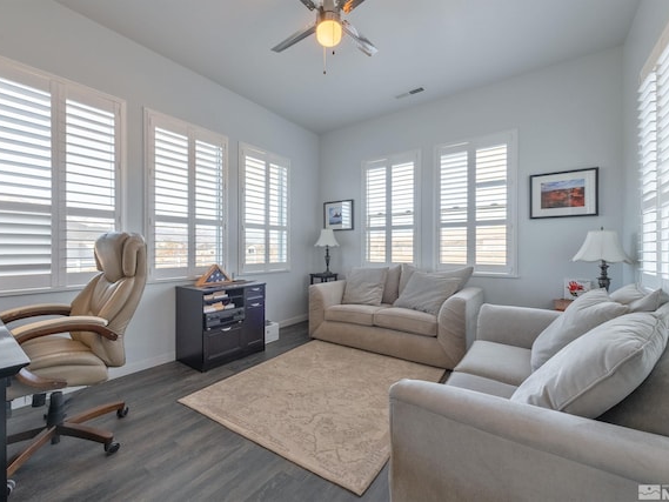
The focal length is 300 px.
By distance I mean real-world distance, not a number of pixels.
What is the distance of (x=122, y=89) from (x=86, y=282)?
1.75 m

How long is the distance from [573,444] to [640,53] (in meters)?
3.18

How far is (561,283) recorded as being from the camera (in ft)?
10.4

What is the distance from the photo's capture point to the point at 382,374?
269cm

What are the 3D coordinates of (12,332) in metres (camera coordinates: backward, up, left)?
(-1.41, -0.40, 1.60)

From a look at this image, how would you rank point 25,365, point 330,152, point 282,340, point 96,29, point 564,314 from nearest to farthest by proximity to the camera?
point 25,365 < point 564,314 < point 96,29 < point 282,340 < point 330,152

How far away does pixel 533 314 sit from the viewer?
2.15 metres

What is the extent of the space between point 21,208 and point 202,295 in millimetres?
1438

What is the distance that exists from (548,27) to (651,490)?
3.34 m

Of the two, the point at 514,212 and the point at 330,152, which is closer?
the point at 514,212

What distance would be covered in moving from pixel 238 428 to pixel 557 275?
3.34 meters

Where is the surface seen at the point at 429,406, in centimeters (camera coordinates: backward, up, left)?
(-98, -50, -31)

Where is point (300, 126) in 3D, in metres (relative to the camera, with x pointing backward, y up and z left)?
(-4.61, 1.94, 0.54)

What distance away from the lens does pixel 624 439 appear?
77cm

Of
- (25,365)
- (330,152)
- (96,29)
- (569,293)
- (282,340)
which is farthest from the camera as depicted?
(330,152)

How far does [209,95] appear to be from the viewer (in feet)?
11.0

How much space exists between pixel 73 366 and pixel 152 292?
141 cm

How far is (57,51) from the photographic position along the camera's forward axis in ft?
7.40

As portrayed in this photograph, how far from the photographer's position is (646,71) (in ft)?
7.34

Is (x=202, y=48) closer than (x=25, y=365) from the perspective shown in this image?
No

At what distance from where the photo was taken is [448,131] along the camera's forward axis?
3813 mm

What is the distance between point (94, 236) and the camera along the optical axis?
8.05 feet

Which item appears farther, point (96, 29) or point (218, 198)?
point (218, 198)
